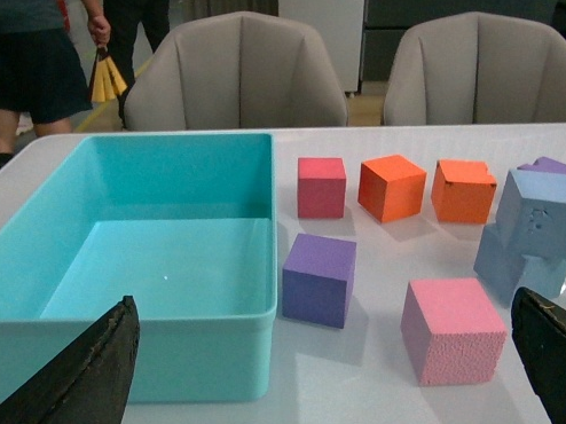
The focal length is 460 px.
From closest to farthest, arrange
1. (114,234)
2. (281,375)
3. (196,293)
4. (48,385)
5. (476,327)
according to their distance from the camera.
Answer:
(48,385), (476,327), (281,375), (196,293), (114,234)

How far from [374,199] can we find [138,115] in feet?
1.944

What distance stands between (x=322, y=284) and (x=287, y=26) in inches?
30.06

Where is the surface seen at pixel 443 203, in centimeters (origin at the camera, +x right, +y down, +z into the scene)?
(19.8, -1.1, 56.7)

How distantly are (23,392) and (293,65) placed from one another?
98.7cm

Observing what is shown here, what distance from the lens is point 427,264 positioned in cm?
51.8

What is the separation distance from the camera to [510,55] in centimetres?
102.7

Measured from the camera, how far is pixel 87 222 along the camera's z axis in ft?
1.811

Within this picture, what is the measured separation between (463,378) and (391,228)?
0.233 m

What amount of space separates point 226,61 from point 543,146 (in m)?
0.661

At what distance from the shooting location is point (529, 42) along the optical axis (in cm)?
102.0

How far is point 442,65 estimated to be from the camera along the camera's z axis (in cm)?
103.3

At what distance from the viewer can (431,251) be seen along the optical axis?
536 mm

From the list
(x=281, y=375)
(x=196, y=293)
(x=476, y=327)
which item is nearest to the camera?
(x=476, y=327)

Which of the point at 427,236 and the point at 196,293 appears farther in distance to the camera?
the point at 427,236

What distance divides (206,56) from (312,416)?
0.848 m

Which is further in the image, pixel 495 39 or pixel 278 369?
pixel 495 39

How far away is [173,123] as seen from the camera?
1.014 m

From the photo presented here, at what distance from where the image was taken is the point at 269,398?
0.371 meters

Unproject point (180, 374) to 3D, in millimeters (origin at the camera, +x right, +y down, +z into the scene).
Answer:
(-75, 118, 335)

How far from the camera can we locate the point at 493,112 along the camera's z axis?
3.496 feet

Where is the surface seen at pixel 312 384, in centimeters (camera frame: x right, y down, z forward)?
(2.4, 14.2, 38.2)

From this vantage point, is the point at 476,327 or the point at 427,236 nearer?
the point at 476,327
